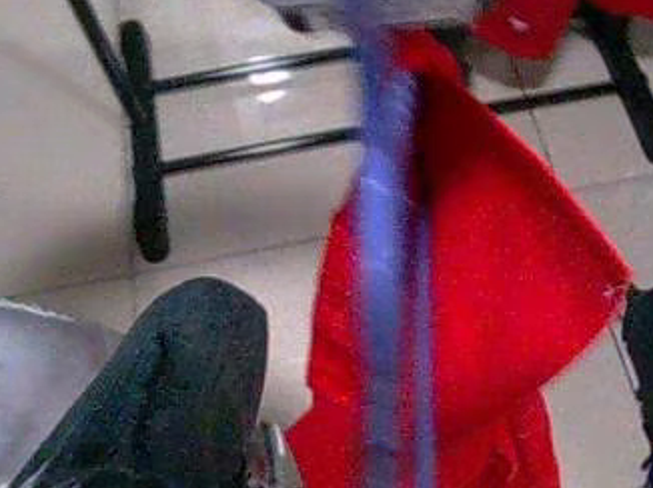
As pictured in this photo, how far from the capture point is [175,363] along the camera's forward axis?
3.09 inches

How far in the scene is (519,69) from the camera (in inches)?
42.26

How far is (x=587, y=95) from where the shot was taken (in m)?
1.031

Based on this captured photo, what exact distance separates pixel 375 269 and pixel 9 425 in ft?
0.925

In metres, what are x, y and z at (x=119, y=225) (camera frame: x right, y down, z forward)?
(-0.256, -0.024, 1.017)

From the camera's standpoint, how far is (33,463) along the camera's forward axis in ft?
0.223

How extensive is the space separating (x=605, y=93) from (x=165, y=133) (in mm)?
586

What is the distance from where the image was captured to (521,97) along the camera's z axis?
3.428ft

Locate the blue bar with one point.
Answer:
(389, 447)

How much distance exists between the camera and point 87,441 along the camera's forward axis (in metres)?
0.068

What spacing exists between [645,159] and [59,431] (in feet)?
3.316

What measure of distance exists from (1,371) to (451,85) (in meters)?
0.251

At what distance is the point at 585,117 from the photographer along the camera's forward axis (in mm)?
1022

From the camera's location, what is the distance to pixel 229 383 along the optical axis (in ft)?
0.274

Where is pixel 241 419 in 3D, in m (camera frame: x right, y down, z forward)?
(-0.009, 0.018, 0.084)
